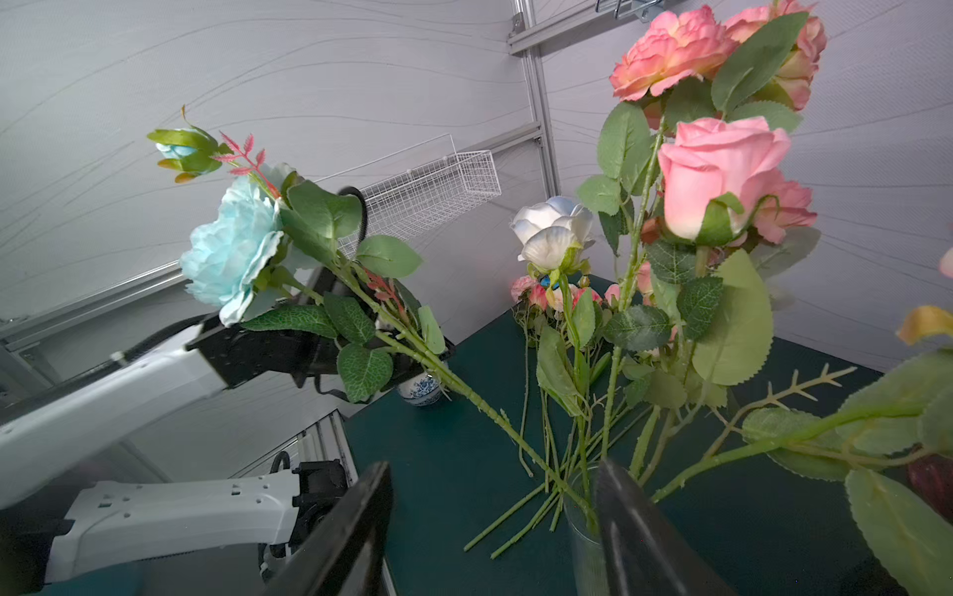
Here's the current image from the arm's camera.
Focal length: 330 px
Centering the claw on the vase @ (587, 543) means moving it 0.08 meters to the right and 0.19 meters down.
From the viewpoint of this photo, the long green stem @ (842, 416) is 0.14 meters away.
Projected onto the approach axis, the distance from the fingertips to the vase @ (587, 543) comes to 0.09 meters.
For alignment with the long green stem @ (842, 416), the direction of travel is right.
